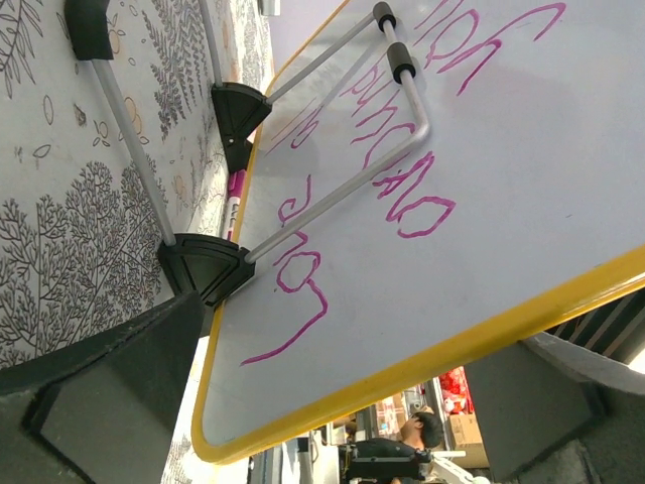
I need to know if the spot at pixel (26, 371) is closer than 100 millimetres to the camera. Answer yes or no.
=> yes
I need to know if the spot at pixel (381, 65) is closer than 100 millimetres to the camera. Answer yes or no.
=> no
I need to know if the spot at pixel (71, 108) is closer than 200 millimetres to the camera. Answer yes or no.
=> yes
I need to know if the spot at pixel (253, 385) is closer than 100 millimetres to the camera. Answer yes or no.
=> no
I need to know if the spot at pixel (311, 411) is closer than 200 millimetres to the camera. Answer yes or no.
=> yes
